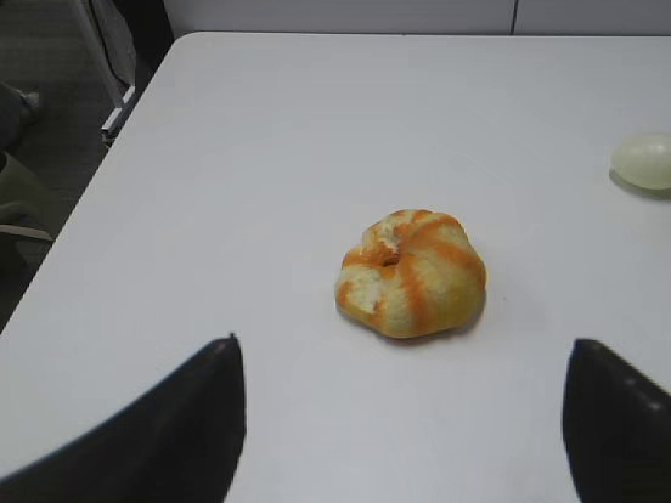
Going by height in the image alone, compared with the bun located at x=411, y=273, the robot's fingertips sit lower.
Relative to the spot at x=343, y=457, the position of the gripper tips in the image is higher.
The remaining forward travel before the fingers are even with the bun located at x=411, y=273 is 263 mm.
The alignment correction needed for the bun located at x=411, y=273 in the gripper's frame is 9 mm to the right and 98 mm down.
